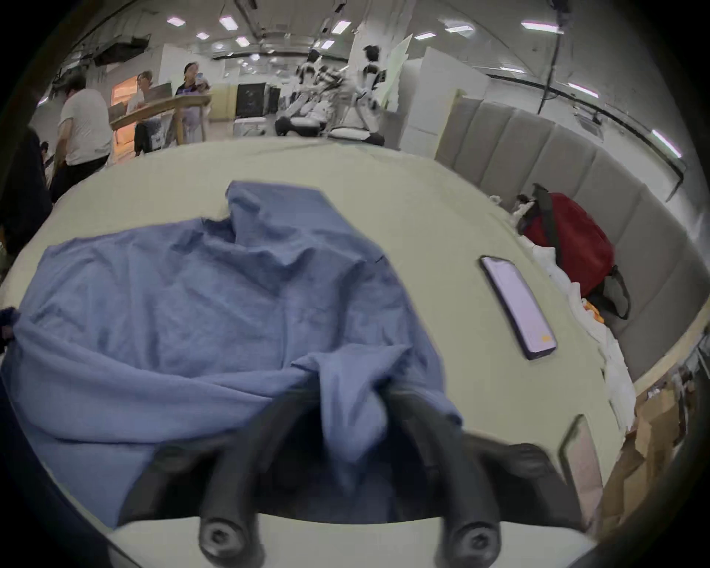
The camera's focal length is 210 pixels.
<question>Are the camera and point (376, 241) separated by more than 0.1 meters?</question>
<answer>yes</answer>
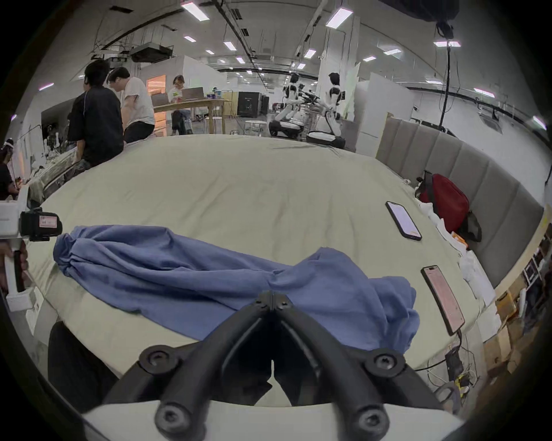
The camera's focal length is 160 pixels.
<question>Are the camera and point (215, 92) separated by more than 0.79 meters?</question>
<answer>yes</answer>
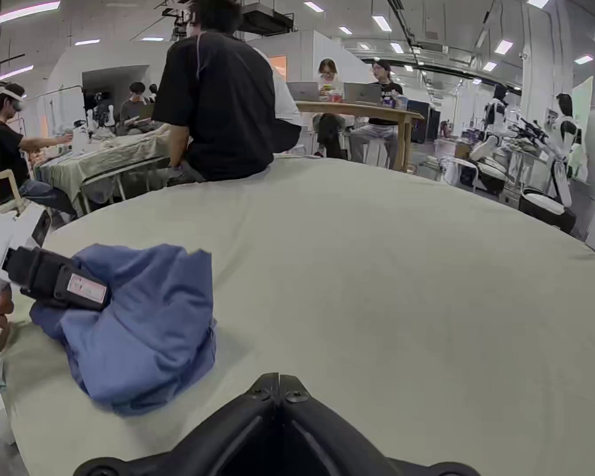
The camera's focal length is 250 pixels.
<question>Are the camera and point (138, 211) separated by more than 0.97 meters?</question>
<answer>no</answer>
